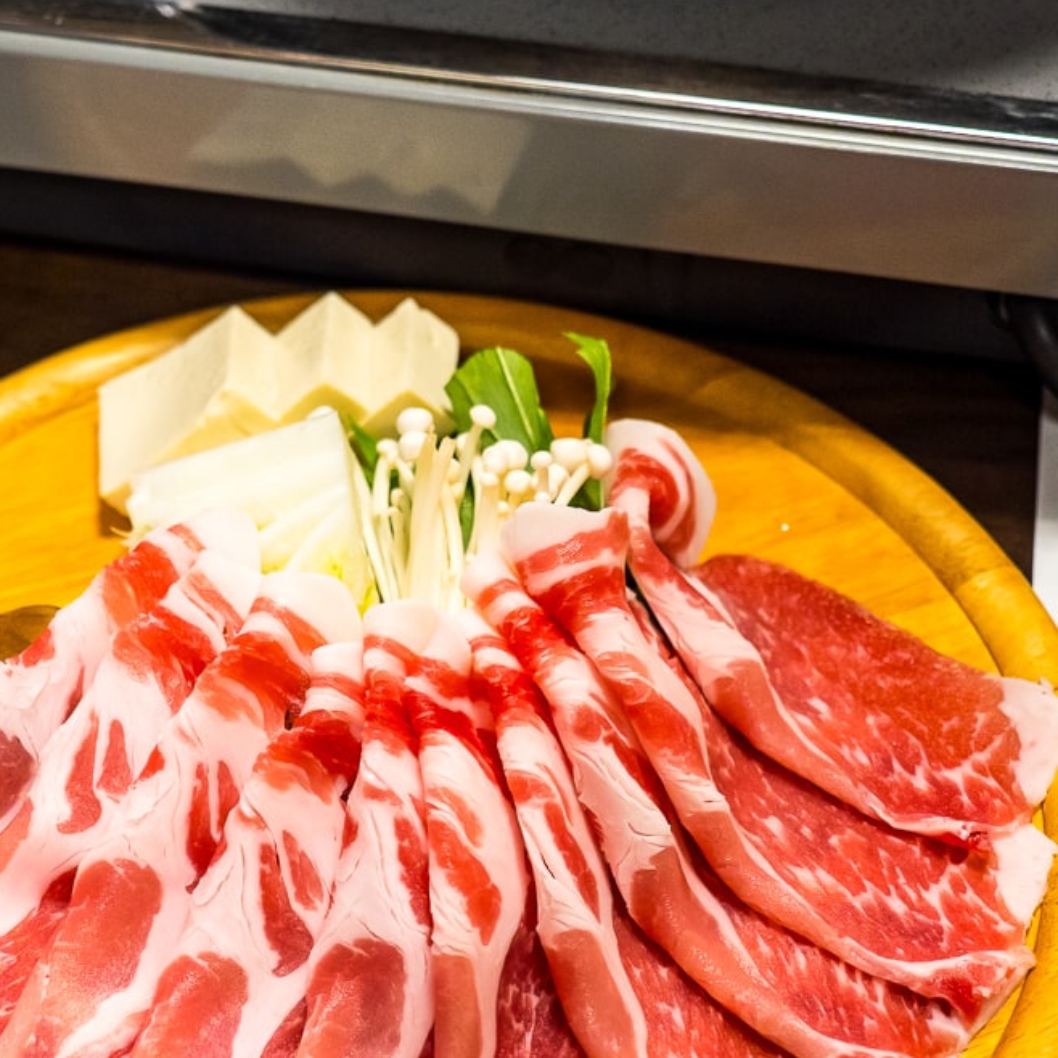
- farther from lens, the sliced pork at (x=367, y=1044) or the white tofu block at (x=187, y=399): The white tofu block.
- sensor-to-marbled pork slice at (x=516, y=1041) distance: 56 centimetres.
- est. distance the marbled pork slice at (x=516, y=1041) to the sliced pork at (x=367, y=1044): 3 centimetres.
